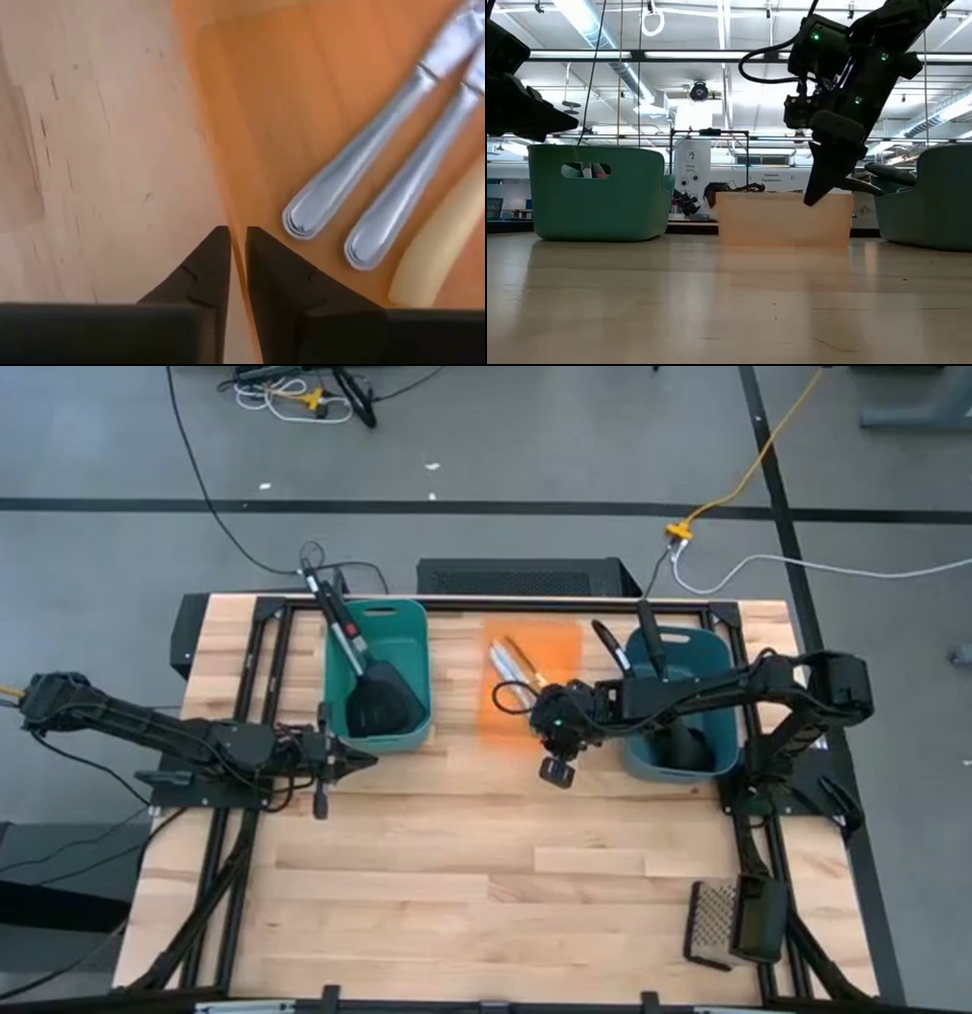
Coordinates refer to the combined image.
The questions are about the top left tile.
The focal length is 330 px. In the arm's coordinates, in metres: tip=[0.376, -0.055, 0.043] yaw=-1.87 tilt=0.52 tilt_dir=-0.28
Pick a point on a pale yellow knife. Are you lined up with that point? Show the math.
Pale yellow knife: at (462, 233)
Where the gripper would land: (234, 238)
Error right in the picture ~ 0.104 m
Error up in the picture ~ 0.003 m
Picture right, in the arm's axes = (cos(yaw), sin(yaw)) = (cos(-1.87), sin(-1.87)) = (-0.295, -0.956)
Picture up, in the arm's axes = (-sin(yaw), cos(yaw)) = (0.956, -0.295)
Move = error right * picture right + error up * picture up = 0.104 * (-0.295, -0.956) + 0.003 * (0.956, -0.295) = (-0.028, -0.100) m
Goal = tip + move = (0.376, -0.055) + (-0.028, -0.100) = (0.348, -0.155) m
Length of the move = sqrt((-0.028)**2 + (-0.100)**2) = 0.104 m
Lined up (within 0.02 m)? 0.104 >= 0.02, so no
